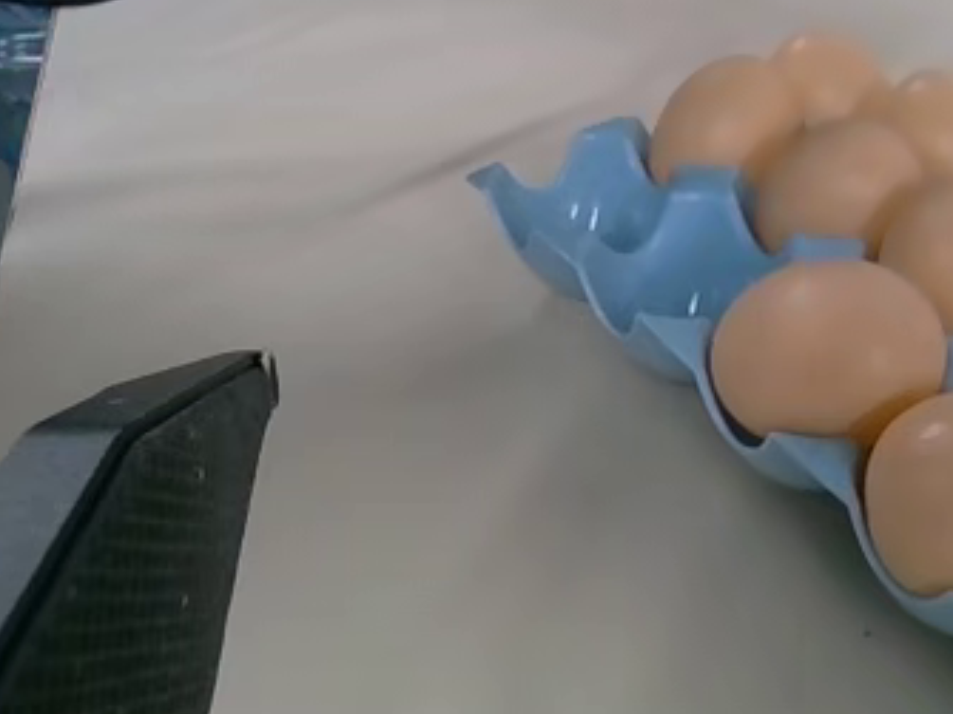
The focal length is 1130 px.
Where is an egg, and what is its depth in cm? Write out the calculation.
Position in the image: (829, 351)
Edge pixels: (712, 354), (945, 354)
Apparent size = 945 - 712 = 233 px
Actual size: about 4.6 cm
Depth = focal length * actual size / apparent size = 1130 * 4.6 / 233 = 22.3 cm
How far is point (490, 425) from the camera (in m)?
0.285
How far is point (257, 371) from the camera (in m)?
0.100
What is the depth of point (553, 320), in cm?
32.3
